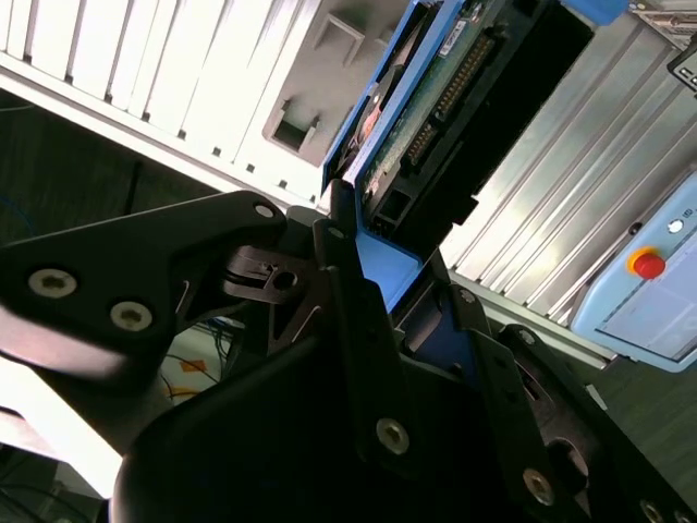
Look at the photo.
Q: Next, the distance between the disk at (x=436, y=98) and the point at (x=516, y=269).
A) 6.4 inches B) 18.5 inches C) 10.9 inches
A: B
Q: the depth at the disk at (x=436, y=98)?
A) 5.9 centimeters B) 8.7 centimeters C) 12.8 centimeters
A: C
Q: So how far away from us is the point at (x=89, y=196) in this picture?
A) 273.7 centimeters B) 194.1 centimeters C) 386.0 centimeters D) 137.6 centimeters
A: D
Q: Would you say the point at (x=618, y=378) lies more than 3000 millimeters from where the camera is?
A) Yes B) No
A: B
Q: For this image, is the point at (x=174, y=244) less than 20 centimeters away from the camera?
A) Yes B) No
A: A
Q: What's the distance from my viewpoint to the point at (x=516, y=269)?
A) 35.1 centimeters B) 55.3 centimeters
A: B
